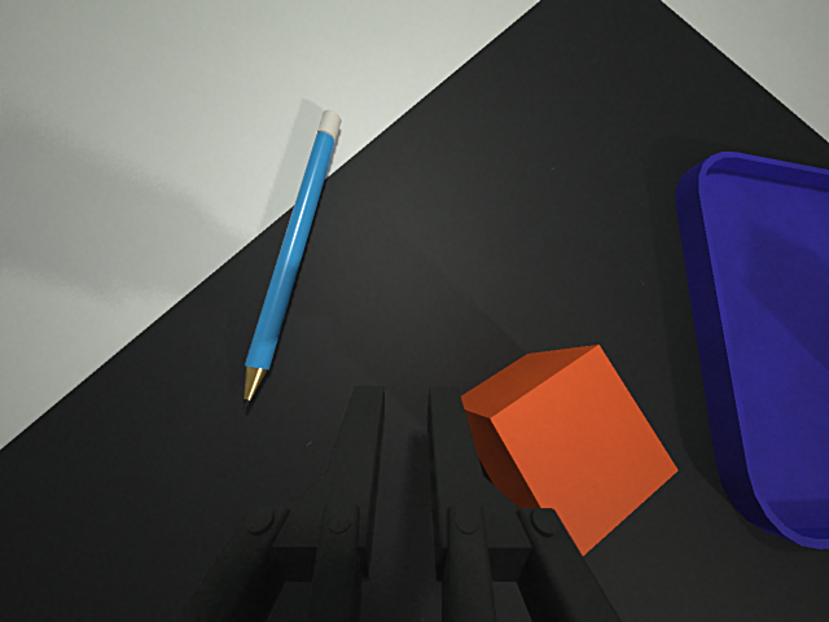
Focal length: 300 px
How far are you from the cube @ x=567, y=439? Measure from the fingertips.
5.0 cm
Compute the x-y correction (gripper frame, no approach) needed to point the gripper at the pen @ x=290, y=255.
left 4.8 cm, up 3.3 cm
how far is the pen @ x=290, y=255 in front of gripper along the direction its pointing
4.9 cm
